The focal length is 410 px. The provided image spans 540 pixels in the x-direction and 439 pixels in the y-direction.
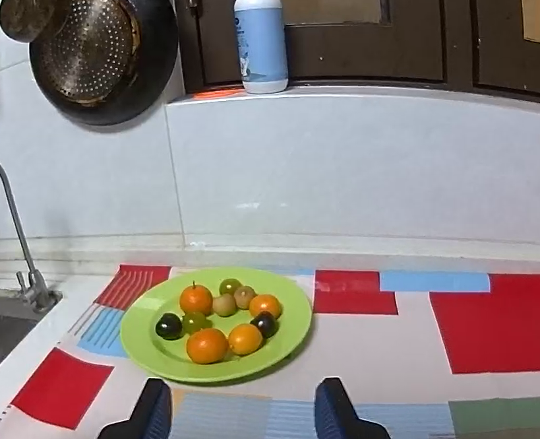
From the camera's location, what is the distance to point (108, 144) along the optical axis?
54.3 centimetres

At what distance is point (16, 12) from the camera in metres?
0.382

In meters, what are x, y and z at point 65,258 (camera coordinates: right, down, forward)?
(-0.339, 0.057, 0.615)

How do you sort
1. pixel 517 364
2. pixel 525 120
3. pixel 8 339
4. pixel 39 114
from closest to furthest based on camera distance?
1. pixel 517 364
2. pixel 525 120
3. pixel 8 339
4. pixel 39 114

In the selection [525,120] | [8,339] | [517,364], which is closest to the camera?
[517,364]

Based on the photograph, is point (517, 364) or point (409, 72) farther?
point (409, 72)

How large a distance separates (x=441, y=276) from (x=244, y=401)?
1.041ft

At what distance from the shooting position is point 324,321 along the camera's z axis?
0.466 metres

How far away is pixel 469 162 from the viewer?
47.7cm

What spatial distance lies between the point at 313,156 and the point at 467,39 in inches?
11.13

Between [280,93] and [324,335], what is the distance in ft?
0.984

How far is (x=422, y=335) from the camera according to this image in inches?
16.78

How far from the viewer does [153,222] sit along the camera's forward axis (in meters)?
0.581

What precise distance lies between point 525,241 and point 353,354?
0.314 meters

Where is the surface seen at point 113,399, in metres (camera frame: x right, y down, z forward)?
(-0.157, 0.176, 0.355)

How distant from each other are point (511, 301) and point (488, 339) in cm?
9.4

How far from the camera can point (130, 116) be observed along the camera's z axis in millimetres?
512

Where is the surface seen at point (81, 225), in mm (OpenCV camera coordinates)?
(-300, 3, 603)

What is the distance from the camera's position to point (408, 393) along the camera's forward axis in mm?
346

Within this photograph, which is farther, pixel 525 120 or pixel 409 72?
pixel 409 72

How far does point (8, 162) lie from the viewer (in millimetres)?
578

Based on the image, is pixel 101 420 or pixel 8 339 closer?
pixel 101 420

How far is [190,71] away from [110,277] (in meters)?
0.337
